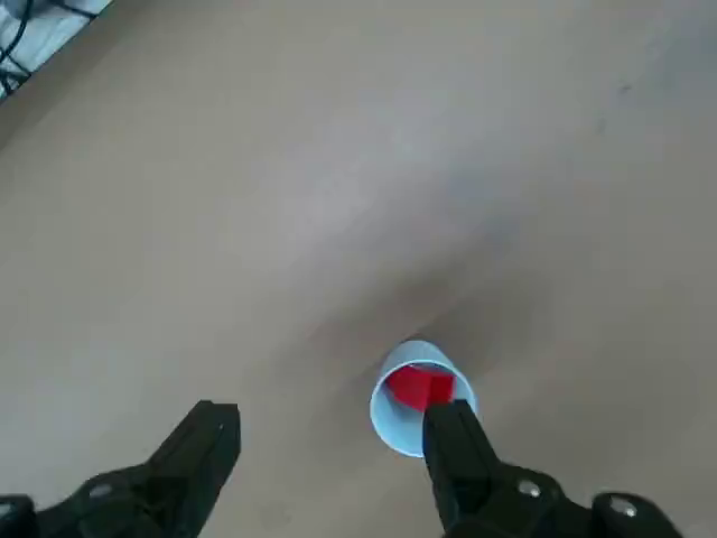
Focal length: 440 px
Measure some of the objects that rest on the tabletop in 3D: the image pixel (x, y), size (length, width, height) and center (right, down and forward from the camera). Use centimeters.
light blue cup: [398, 425]; [7.7, 6.9, 7.5]; [4.5, 9.5, 36.0] cm

